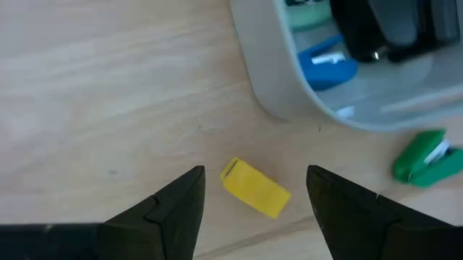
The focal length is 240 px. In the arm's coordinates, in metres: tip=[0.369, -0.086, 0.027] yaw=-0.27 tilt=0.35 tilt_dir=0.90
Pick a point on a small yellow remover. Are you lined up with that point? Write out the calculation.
Small yellow remover: pixel (255, 188)
Where the gripper would land: (247, 166)
Offset right in the picture ≈ 0.004 m
Offset up in the picture ≈ -0.012 m
Picture right, in the arm's axes = (cos(yaw), sin(yaw)) = (cos(-0.27), sin(-0.27)) = (0.964, -0.267)
Picture up, in the arm's axes = (-sin(yaw), cos(yaw)) = (0.267, 0.964)
Move = offset right × picture right + offset up × picture up = 0.004 × (0.964, -0.267) + (-0.012) × (0.267, 0.964) = (0.001, -0.013) m
Goal = tip + move = (0.369, -0.086) + (0.001, -0.013) = (0.370, -0.099) m
Length of the move = √(0.001² + (-0.013)²) = 0.013 m
Lined up (within 0.02 m)? 0.013 < 0.02, so yes
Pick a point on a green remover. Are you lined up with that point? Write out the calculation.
Green remover: pixel (428, 157)
Where the gripper would land: (247, 166)
Offset right in the picture ≈ 0.116 m
Offset up in the picture ≈ 0.002 m
Picture right, in the arm's axes = (cos(yaw), sin(yaw)) = (cos(-0.27), sin(-0.27)) = (0.964, -0.267)
Picture up, in the arm's axes = (-sin(yaw), cos(yaw)) = (0.267, 0.964)
Move = offset right × picture right + offset up × picture up = 0.116 × (0.964, -0.267) + 0.002 × (0.267, 0.964) = (0.112, -0.029) m
Goal = tip + move = (0.369, -0.086) + (0.112, -0.029) = (0.481, -0.115) m
Length of the move = √(0.112² + (-0.029)²) = 0.116 m
Lined up (within 0.02 m)? 0.116 ≥ 0.02, so no
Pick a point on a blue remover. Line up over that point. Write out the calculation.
Blue remover: pixel (327, 66)
Where the gripper would land: (247, 166)
Offset right in the picture ≈ 0.044 m
Offset up in the picture ≈ 0.055 m
Picture right, in the arm's axes = (cos(yaw), sin(yaw)) = (cos(-0.27), sin(-0.27)) = (0.964, -0.267)
Picture up, in the arm's axes = (-sin(yaw), cos(yaw)) = (0.267, 0.964)
Move = offset right × picture right + offset up × picture up = 0.044 × (0.964, -0.267) + 0.055 × (0.267, 0.964) = (0.057, 0.041) m
Goal = tip + move = (0.369, -0.086) + (0.057, 0.041) = (0.426, -0.045) m
Length of the move = √(0.057² + 0.041²) = 0.070 m
Already lined up (within 0.02 m)? 0.070 ≥ 0.02, so no
